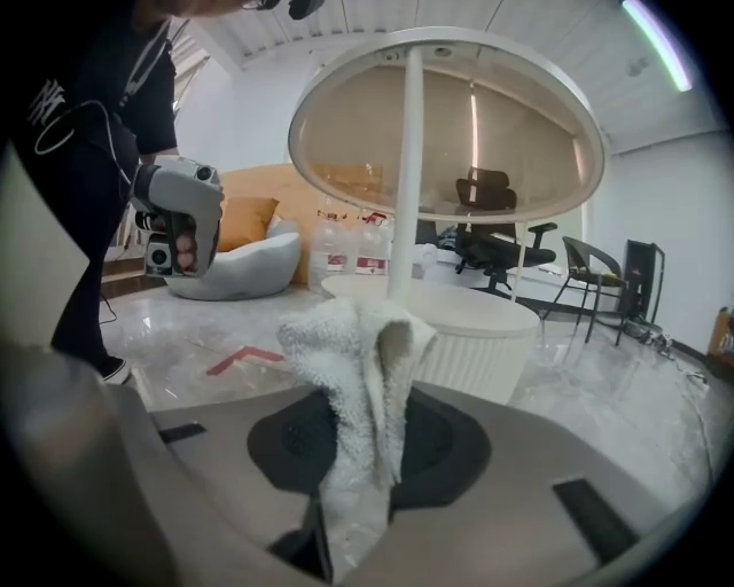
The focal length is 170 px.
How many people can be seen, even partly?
One

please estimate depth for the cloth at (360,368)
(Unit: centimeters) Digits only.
8.9

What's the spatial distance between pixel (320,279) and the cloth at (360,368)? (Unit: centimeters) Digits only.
104.1

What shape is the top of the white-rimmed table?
Round

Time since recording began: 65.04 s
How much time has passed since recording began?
65.04 seconds have passed since recording began.

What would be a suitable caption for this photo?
A gripper holds up a fluffy white cloth near a table while a person stands by with a handheld device.

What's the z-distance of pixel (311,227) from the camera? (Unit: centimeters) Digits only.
128.4

